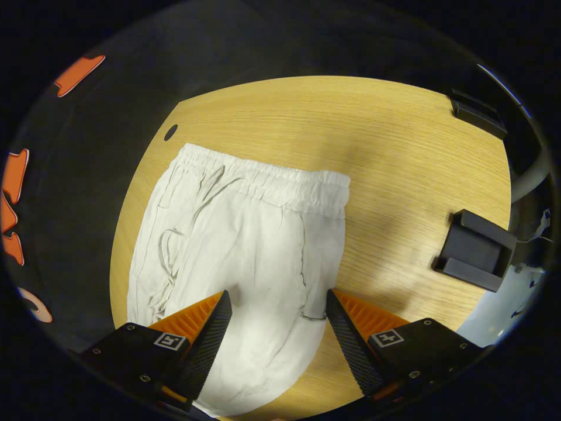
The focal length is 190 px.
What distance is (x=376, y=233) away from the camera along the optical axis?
140mm

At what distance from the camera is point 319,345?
0.126 m

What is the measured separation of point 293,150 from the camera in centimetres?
20.3

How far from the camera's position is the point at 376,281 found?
0.128 m

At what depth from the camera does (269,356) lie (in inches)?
5.10

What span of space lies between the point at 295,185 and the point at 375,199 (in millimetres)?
76

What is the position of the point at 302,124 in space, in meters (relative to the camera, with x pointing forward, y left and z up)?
(0.208, -0.028, 0.120)

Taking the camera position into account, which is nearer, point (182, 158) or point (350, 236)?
point (350, 236)

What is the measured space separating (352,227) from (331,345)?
12.5 centimetres

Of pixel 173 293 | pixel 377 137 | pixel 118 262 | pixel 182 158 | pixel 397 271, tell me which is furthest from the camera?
pixel 118 262

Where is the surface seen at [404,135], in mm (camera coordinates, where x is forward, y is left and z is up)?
(146, -127, 88)

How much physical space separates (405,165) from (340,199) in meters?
0.075

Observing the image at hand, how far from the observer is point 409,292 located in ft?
0.365

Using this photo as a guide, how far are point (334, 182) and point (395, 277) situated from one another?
10.9 cm

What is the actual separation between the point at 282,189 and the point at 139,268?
1.099 feet

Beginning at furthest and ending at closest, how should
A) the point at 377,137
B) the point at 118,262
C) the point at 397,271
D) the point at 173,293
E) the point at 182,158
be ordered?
the point at 118,262 → the point at 182,158 → the point at 173,293 → the point at 377,137 → the point at 397,271

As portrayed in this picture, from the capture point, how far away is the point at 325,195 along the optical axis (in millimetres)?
163

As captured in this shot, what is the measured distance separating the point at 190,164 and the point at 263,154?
5.40 inches

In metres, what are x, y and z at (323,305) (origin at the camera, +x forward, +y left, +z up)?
(0.136, -0.037, -0.090)

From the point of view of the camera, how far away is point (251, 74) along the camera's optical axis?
19.19 inches

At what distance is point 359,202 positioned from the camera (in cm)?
15.4

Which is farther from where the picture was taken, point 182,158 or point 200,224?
point 182,158

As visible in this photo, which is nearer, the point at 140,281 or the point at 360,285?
the point at 360,285
